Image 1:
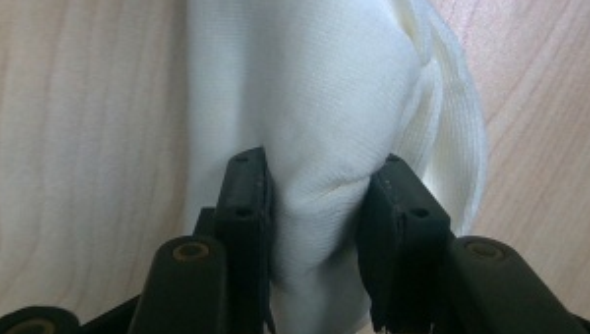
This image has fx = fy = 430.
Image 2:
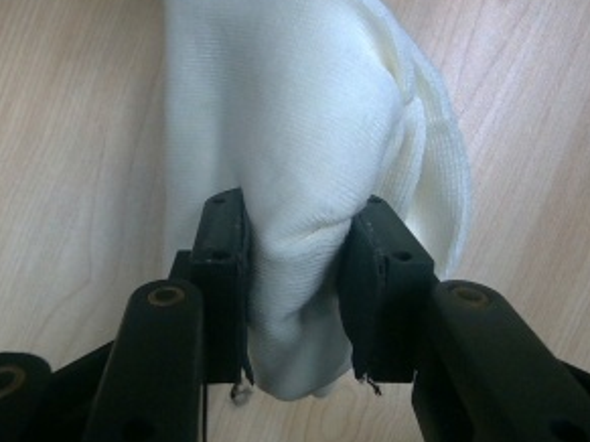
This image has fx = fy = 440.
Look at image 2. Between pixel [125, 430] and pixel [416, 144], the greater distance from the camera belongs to pixel [416, 144].
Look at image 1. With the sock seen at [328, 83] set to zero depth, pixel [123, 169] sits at 1.6 inches.
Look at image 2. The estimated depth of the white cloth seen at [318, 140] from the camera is 3.4 inches.
